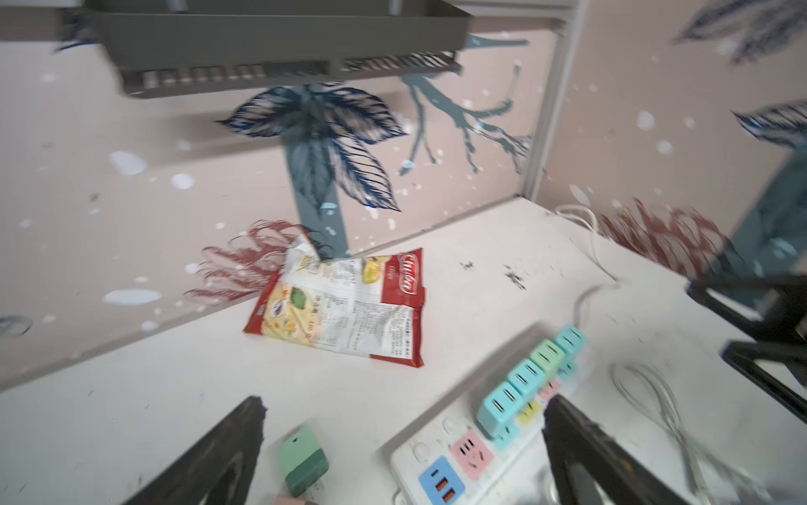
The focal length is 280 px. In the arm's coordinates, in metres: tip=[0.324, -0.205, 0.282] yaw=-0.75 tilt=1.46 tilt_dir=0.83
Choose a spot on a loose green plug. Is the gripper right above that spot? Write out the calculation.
Loose green plug: pixel (302, 459)
Going straight down, the gripper lands: below the image
Gap right in the image ≈ -0.103 m
Gap up in the image ≈ 0.084 m
Image right, in the arm's axes = (cos(yaw), sin(yaw)) = (cos(-0.75), sin(-0.75)) = (0.732, -0.682)
Image up, in the arm's axes = (-sin(yaw), cos(yaw)) = (0.682, 0.732)
Move = gap right × image right + gap up × image up = -0.103 × (0.732, -0.682) + 0.084 × (0.682, 0.732) = (-0.018, 0.132) m
Target = tip + move = (0.324, -0.205) + (-0.018, 0.132) = (0.306, -0.073) m
Distance to move = √((-0.018)² + 0.132²) = 0.133 m
Lined up (within 0.02 m)? 0.133 ≥ 0.02, so no
